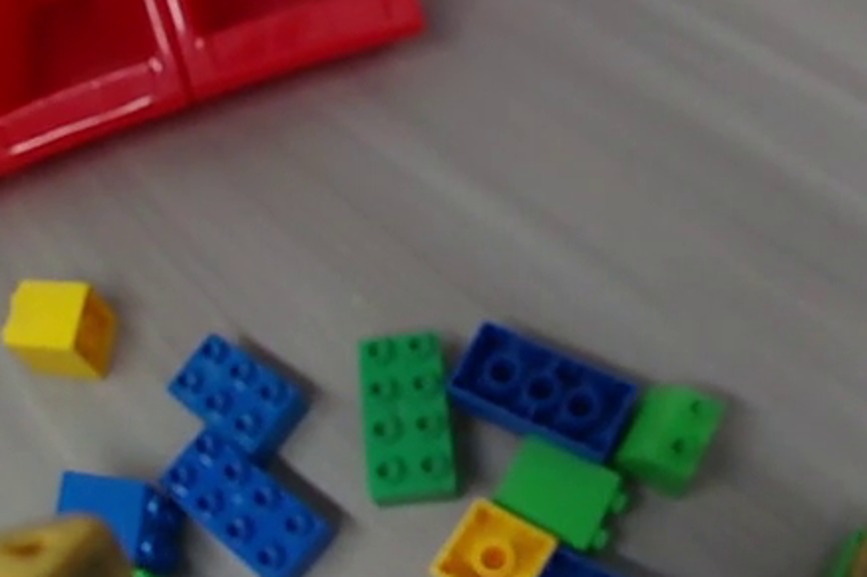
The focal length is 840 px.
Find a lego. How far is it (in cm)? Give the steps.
Location: (406, 410)
Opposite edges: (362, 424), (451, 414)
Size in the image = sqrt((451 - 362)^2 + (424 - 414)^2) = 90 px
Real size ≈ 3.3 cm
Distance from the camera = focal length * real size / size in the image = 840 * 3.3 / 90 = 30.8 cm
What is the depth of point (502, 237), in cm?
36.4
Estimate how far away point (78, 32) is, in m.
0.465
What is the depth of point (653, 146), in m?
0.391
